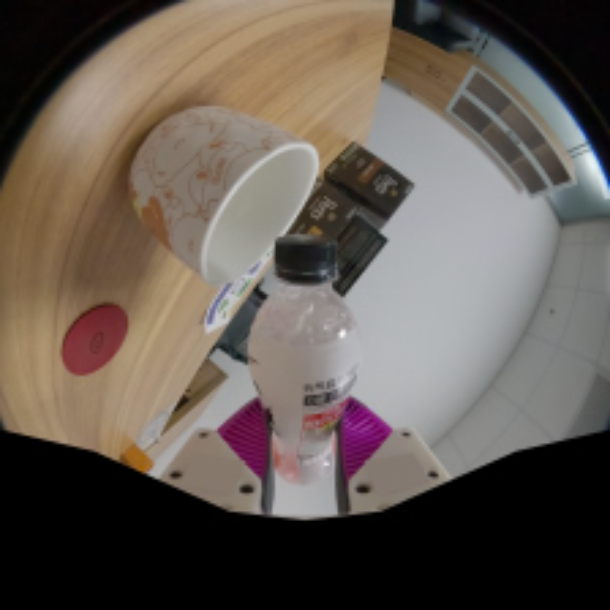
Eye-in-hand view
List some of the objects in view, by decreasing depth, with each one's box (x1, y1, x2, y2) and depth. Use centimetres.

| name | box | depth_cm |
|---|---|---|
| black box | [332, 212, 387, 297] | 38.3 |
| orange object | [120, 444, 152, 474] | 38.2 |
| black box | [289, 182, 357, 240] | 38.1 |
| black box | [324, 142, 414, 229] | 37.6 |
| white patterned paper cup | [131, 106, 319, 286] | 7.2 |

